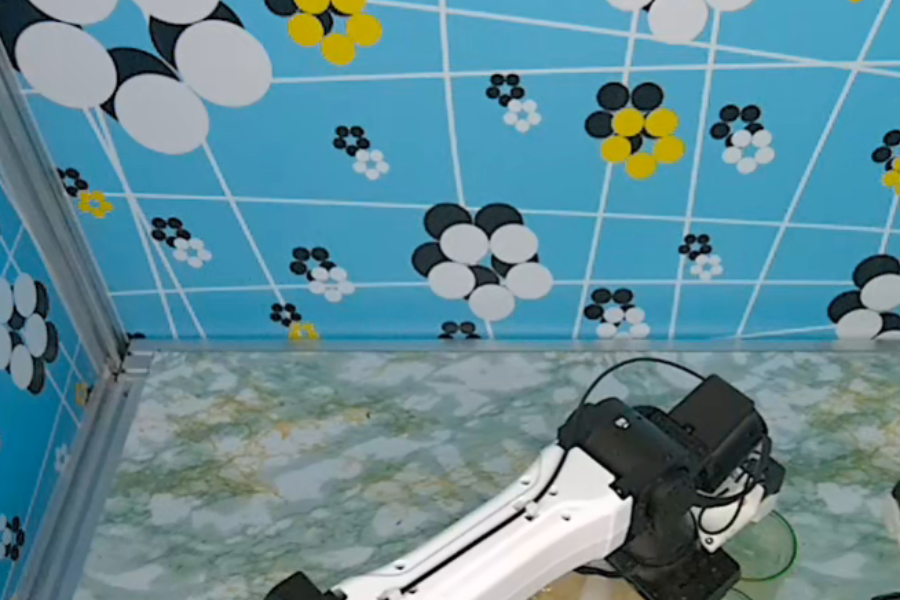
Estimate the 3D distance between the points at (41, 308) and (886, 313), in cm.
98.2
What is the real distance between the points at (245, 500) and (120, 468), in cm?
15.5
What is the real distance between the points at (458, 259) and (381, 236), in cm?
9.3
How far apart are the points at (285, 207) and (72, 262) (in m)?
0.254
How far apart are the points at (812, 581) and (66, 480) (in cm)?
83.9
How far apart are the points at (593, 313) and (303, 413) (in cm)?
37.0
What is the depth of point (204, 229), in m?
1.145
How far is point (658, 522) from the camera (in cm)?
63.1
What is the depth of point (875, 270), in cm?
119.5
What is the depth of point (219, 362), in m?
1.217
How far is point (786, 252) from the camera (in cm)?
117.1
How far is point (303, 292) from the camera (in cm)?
122.2
